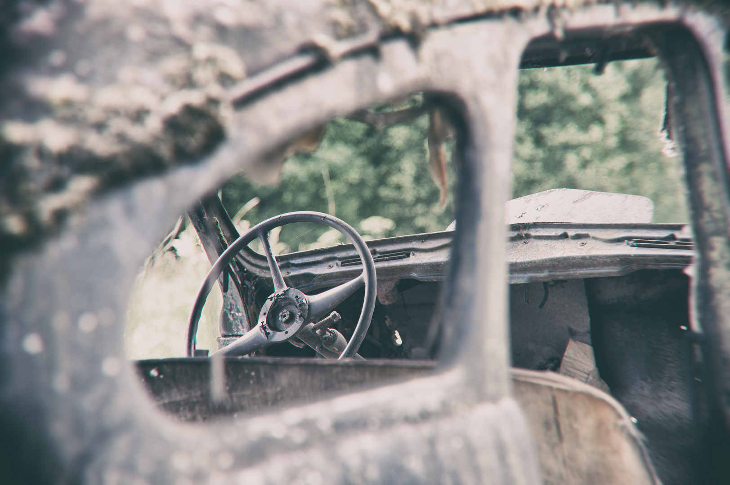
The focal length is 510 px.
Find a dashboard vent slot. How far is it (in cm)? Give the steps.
Position in the image: (377, 258)
Edges: (339, 263), (409, 253)
Apparent span = √((409 − 339)² + (263 − 253)²) = 71 px
Physical span ≈ 17.0 cm
Depth = focal length × physical span / apparent span = 510 × 17.0 / 71 = 122.1 cm
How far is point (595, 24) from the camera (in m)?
0.531
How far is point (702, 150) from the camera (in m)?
0.584
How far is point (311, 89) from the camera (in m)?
0.445
